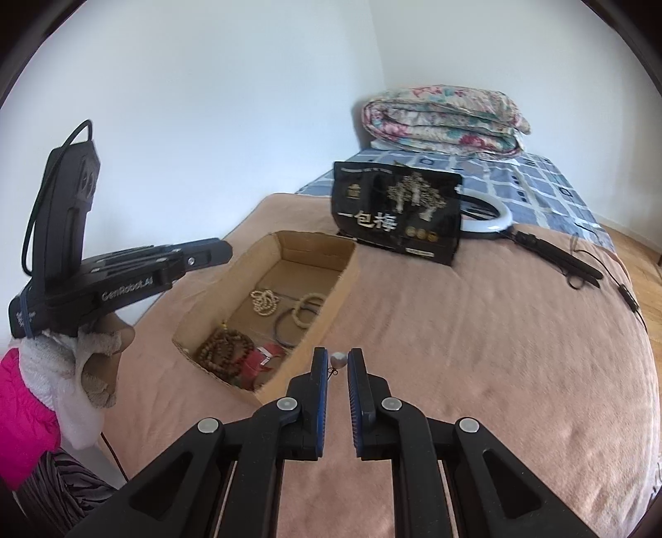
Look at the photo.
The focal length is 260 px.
**Which lies at a shorter distance from the camera: point (423, 141) or point (303, 397)?**
point (303, 397)

**How do point (171, 248) and point (272, 352) compare, which is closer to the camera?**
point (171, 248)

**Looking at this photo, what's the depth of point (308, 475), in mm? A rough figure will do. Write numbers in words.**
two hundred two millimetres

**Is point (488, 307) further back in the scene than point (388, 219)? Write 1 for yes and 0 for no.**
0

**Distance of point (388, 219) relative to point (303, 397), in mm? A rough figure will do. Write numbers in words.**
three hundred eighty millimetres

